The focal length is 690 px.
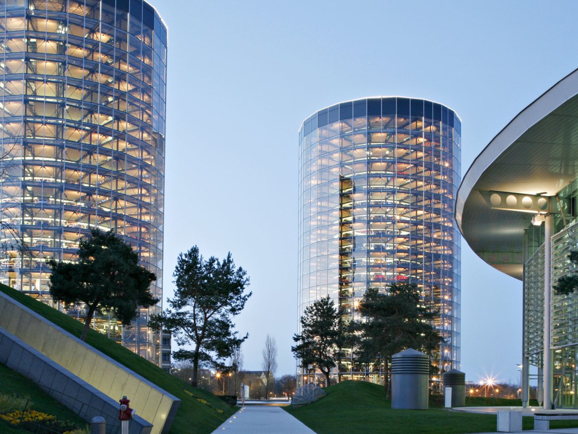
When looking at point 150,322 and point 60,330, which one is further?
point 150,322

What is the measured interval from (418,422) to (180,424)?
30.3 feet

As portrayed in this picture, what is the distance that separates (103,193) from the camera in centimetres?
6092

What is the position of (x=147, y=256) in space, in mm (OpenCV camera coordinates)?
(-13430, 3738, 65160)

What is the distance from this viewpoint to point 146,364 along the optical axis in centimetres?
3664

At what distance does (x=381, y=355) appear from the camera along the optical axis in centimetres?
5220

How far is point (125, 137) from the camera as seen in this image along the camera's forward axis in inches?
2492

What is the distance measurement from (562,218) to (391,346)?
17.1m

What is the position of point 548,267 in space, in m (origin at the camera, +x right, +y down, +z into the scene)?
(12.79, 2.48, 35.43)

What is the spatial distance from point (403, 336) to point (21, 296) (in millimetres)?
27870

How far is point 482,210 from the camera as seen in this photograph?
131 ft

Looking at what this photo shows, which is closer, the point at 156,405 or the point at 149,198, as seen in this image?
the point at 156,405

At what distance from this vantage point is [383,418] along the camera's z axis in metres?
29.6

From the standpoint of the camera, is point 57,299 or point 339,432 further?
point 57,299

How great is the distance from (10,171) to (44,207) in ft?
14.3

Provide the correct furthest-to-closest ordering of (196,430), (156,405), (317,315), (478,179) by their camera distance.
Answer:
(317,315) > (478,179) > (196,430) > (156,405)

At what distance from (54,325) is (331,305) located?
45825mm

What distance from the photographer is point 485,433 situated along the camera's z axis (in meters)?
23.0

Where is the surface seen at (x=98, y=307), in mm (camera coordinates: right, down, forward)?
(-8970, 4248, 32127)

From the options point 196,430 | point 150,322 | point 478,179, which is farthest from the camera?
point 150,322

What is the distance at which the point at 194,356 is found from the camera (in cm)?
5033

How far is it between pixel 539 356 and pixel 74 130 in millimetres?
41574

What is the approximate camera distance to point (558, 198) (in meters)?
35.7
